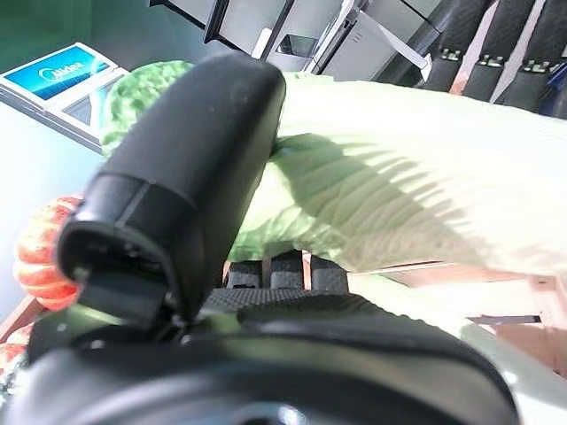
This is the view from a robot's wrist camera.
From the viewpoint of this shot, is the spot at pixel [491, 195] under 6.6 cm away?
No.

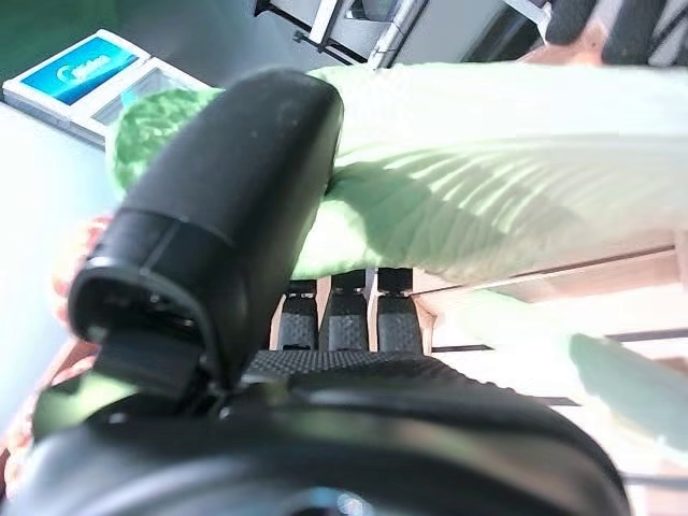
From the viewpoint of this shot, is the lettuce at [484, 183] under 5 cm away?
No.

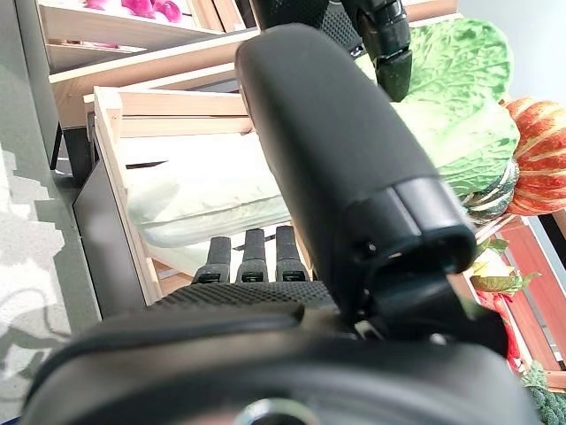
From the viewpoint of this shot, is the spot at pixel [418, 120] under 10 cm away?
No.

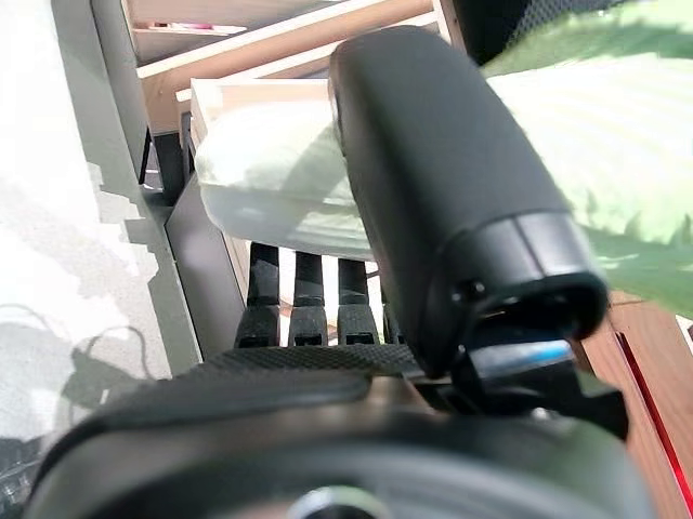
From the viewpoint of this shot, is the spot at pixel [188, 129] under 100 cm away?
Yes.

